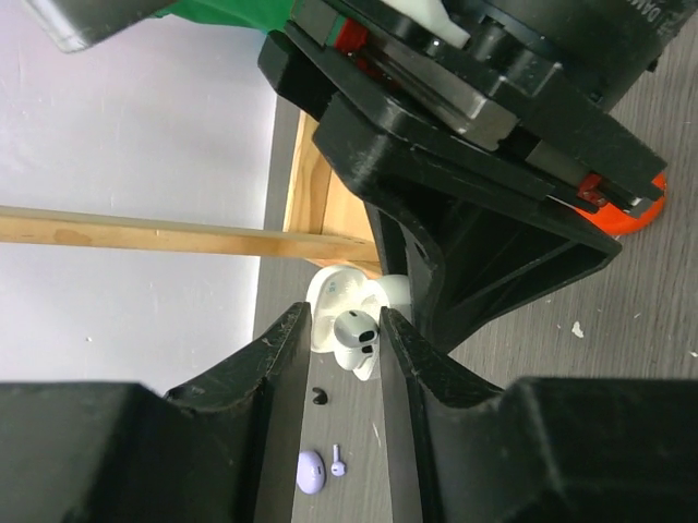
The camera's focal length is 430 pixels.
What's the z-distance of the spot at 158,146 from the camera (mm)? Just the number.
615
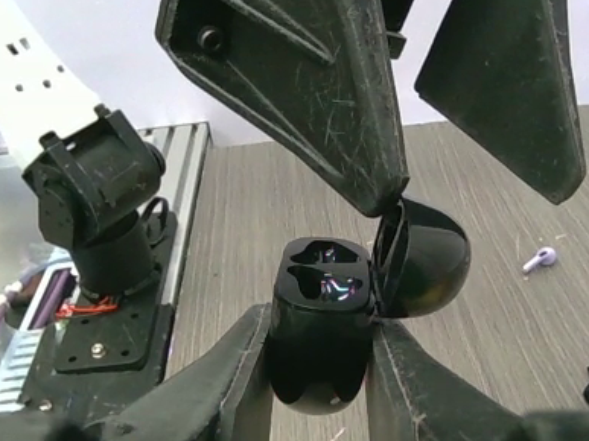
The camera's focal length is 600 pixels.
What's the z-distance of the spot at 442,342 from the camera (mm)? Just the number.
427
